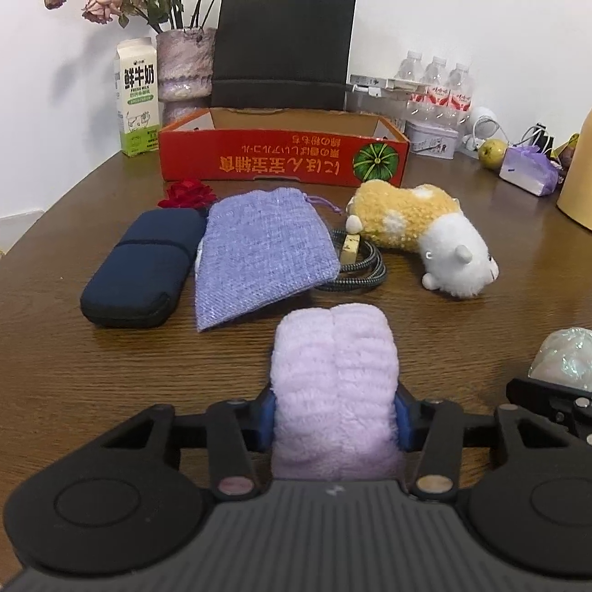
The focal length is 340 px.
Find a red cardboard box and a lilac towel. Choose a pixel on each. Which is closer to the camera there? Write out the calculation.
Red cardboard box: pixel (299, 145), depth ~ 38.2 cm
Lilac towel: pixel (334, 366), depth ~ 12.8 cm
Comparison: 12.8 < 38.2
Closer to the camera: lilac towel
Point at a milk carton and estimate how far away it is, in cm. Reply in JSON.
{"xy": [135, 64], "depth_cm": 40.8}
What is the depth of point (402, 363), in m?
0.20
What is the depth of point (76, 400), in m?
0.15
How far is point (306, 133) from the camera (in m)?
0.37
